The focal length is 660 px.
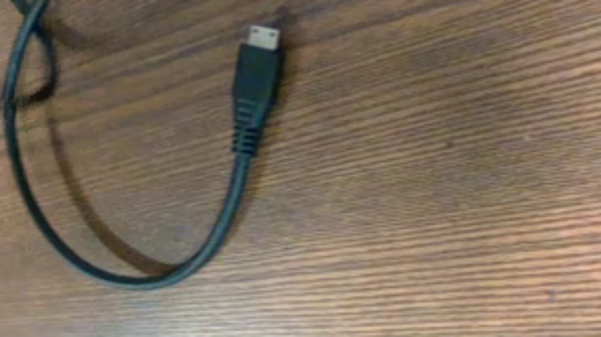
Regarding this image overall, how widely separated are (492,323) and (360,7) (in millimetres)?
106

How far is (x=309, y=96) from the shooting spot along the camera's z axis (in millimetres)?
225

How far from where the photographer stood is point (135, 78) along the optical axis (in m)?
0.272

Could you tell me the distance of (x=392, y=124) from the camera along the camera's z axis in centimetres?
20.9

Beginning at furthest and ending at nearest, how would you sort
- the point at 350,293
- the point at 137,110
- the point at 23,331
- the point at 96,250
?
1. the point at 23,331
2. the point at 96,250
3. the point at 137,110
4. the point at 350,293

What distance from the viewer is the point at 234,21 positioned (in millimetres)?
241

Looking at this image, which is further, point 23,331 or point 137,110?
point 23,331

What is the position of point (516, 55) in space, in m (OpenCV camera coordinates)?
(0.061, -0.032, 0.186)

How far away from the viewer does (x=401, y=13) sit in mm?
205

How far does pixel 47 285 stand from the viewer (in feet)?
1.035

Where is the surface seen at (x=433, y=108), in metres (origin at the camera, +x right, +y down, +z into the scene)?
(0.040, -0.018, 0.201)

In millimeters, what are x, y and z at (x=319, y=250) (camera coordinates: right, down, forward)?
(6, 28, 228)

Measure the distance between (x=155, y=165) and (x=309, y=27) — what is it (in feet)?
0.297

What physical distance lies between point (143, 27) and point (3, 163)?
0.119 meters

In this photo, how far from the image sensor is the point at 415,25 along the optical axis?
20.3cm

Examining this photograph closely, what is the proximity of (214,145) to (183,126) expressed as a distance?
0.017 meters

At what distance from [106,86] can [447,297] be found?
0.168 meters

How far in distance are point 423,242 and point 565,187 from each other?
4.6 centimetres

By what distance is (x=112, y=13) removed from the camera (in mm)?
277

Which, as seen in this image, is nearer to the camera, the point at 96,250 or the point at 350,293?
the point at 350,293

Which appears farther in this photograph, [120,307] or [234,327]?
[120,307]

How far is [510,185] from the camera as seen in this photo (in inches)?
7.49

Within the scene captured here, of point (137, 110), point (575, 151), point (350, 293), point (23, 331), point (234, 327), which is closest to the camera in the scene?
point (575, 151)
